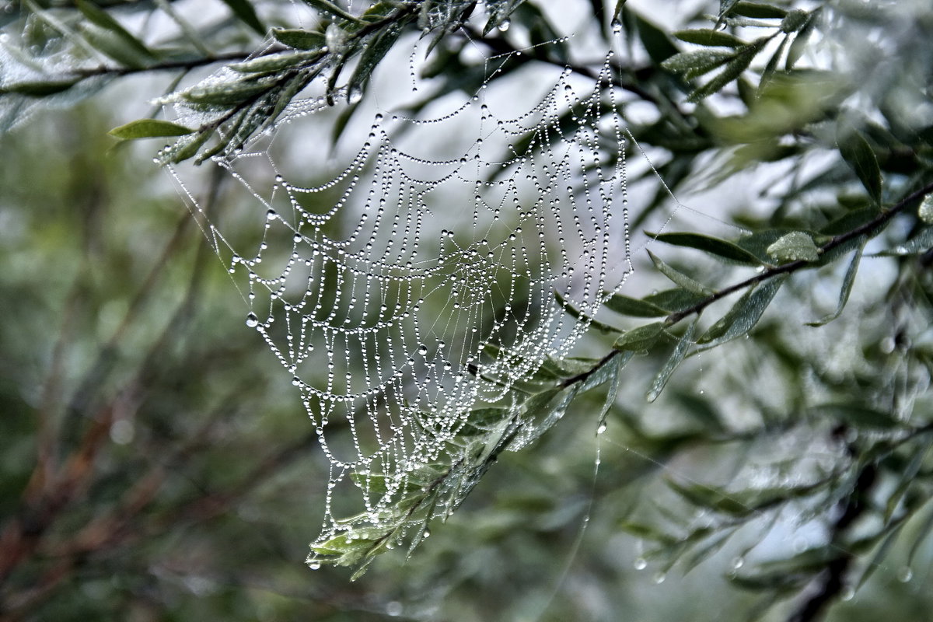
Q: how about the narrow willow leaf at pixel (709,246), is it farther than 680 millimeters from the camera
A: no
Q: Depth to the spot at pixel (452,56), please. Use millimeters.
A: 350 millimeters
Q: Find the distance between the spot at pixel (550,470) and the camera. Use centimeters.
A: 42.0 centimeters
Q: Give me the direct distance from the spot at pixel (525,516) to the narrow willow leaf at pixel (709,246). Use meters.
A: 0.170 meters
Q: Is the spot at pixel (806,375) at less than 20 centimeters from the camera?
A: no
